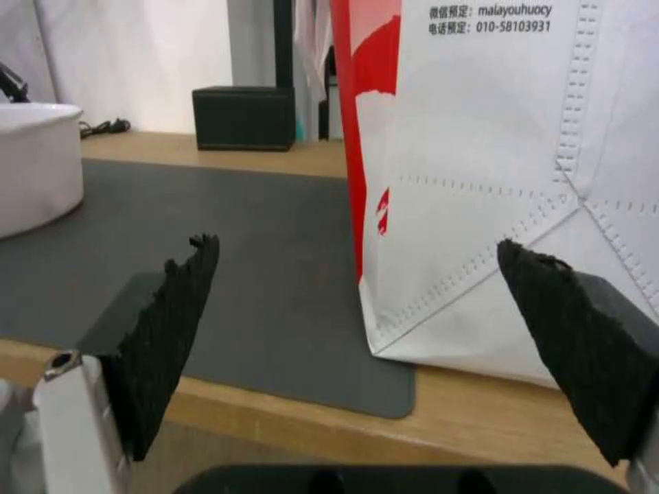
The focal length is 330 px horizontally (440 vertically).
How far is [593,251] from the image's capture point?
17.8cm

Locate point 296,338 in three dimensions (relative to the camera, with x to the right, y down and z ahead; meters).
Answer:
(-0.027, 0.054, 0.261)

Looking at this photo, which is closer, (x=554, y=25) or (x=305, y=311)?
(x=554, y=25)

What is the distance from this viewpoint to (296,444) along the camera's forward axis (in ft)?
0.713

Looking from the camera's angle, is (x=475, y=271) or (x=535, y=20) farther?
(x=475, y=271)

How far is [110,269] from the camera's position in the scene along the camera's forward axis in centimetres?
33.6

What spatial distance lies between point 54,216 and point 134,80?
1.930 feet

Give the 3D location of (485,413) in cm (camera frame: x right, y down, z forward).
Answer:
(9.7, 7.9, 21.0)

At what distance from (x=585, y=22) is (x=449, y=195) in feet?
0.281

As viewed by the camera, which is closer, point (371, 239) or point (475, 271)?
point (475, 271)

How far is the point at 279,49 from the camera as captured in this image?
3.010 feet

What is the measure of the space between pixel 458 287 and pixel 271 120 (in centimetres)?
58.9

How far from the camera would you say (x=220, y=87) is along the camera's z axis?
0.778 metres

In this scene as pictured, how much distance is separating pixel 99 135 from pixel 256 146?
1.545 feet

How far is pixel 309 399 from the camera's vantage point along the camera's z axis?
0.715 feet

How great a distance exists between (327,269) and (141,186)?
0.368 metres

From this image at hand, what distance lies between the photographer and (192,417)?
0.754ft

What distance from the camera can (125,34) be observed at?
0.865 meters

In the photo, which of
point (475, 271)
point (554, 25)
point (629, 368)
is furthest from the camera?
point (475, 271)

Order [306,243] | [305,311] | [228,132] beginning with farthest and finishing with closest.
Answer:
1. [228,132]
2. [306,243]
3. [305,311]

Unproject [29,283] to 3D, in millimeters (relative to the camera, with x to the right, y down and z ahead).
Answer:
(-289, 27, 318)

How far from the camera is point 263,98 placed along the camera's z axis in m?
0.699

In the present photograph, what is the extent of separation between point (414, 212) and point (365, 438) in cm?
10.8
